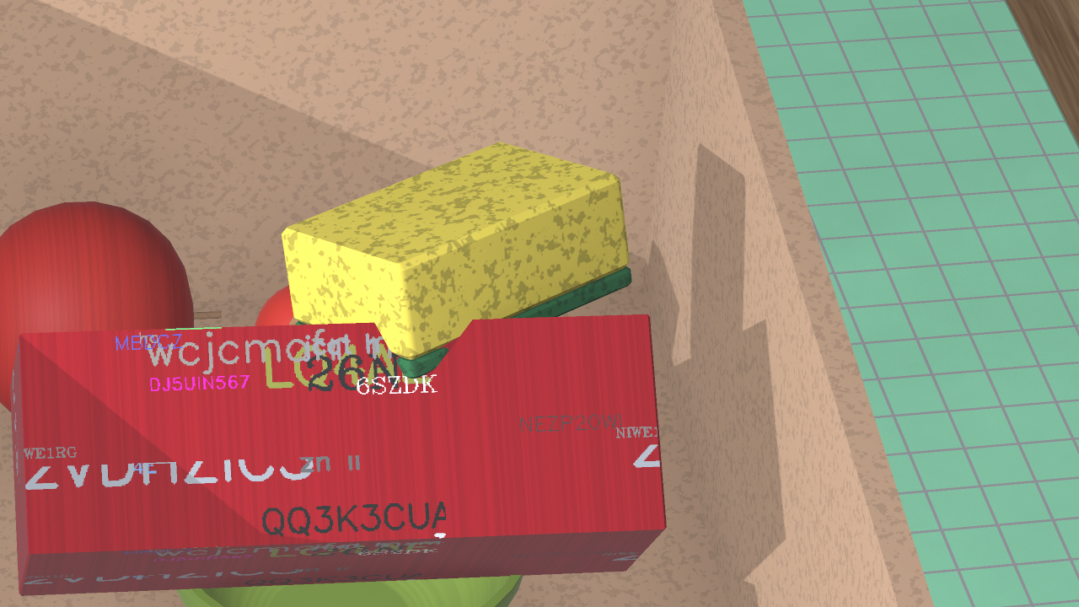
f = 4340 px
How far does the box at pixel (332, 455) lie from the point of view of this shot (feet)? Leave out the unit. 4.4
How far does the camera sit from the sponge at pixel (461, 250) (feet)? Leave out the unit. 4.5
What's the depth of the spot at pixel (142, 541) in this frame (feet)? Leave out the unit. 4.4
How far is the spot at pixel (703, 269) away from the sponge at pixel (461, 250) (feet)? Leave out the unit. 0.6
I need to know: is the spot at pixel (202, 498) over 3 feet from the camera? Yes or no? Yes
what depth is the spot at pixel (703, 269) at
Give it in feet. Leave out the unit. 5.0
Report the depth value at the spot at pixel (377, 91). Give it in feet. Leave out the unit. 5.1
